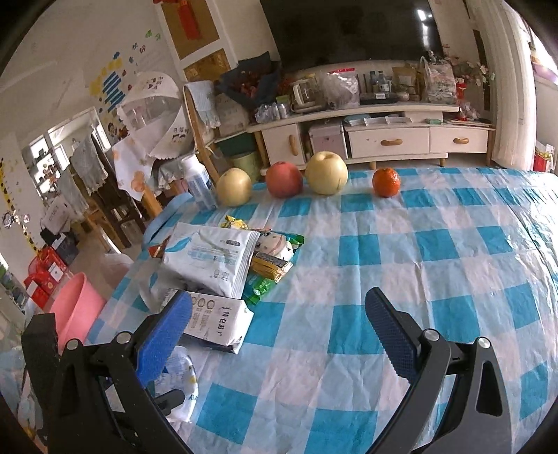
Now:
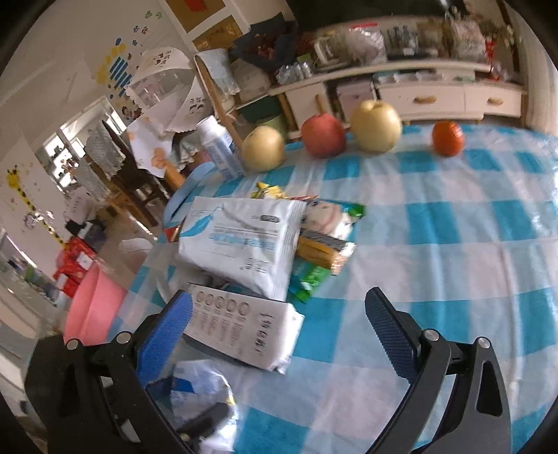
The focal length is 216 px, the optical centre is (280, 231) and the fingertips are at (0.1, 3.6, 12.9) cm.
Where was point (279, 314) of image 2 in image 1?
[235, 307]
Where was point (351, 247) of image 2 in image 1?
[289, 264]
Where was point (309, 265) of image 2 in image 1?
[259, 277]
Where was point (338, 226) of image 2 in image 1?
[283, 251]
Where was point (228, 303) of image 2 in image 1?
[199, 301]
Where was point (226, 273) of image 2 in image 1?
[200, 280]
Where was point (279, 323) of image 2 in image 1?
[235, 313]
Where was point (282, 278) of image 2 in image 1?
[239, 285]
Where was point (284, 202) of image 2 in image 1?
[245, 232]
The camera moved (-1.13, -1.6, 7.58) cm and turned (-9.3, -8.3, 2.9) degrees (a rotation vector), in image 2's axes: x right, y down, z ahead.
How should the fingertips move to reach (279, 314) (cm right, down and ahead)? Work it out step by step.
In image 1: (235, 307)
Lens distortion: small
With the camera's turn undone = (235, 307) rotated by (9.3, 8.3, -2.9) degrees = (271, 270)
Shift in y = 270 - 314 = -44 px
Pixels from centre = 270 - 231 = 39 px
Depth = (focal length × move down - pixels from centre × move ahead) / shift = (216 × (-1.6) - 39 × 7.58) / (-44) = (-345.6 - 295.62) / (-44) = -641.22 / (-44) = 14.6 cm
Right of the camera ≈ -0.1 cm
Down from the camera ≈ 5.9 cm
Offset = (right, down, depth) - fingertips = (-0.1, 5.9, 14.6) - (0.1, 3.6, 12.9) = (-0.2, 2.3, 1.7) cm
Would the fingertips close on that exact spot? no
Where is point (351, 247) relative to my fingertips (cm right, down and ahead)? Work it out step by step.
In image 1: (289, 264)
Lens distortion: small
With the camera's turn undone = (289, 264) rotated by (9.3, 8.3, -2.9) degrees = (321, 228)
Shift in x = 321 - 351 = -30 px
Pixels from centre = 321 - 280 = 41 px
Depth = (focal length × move right - pixels from centre × move ahead) / shift = (216 × (-1.13) - 41 × 7.58) / (-30) = (-244.08 - 310.78) / (-30) = -554.86 / (-30) = 18.5 cm
Right of the camera ≈ 6.3 cm
Down from the camera ≈ 1.4 cm
Offset = (right, down, depth) - fingertips = (6.3, 1.4, 18.5) - (0.1, 3.6, 12.9) = (6.2, -2.2, 5.6) cm
Would the fingertips close on that exact spot? no
